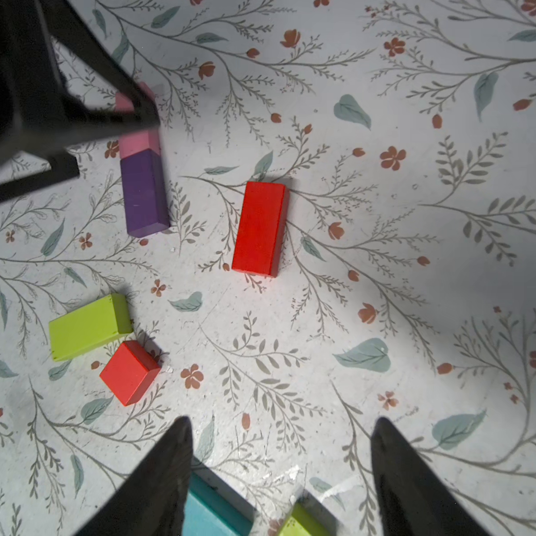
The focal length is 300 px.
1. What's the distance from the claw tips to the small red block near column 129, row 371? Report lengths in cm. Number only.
16.0
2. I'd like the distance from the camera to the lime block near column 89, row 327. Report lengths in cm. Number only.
22.4
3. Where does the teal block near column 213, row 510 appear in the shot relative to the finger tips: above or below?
below
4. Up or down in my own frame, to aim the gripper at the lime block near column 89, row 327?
down
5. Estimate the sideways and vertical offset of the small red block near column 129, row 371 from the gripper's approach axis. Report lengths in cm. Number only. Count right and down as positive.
[-10.9, 7.0]
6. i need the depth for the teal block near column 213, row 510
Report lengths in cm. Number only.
18.4
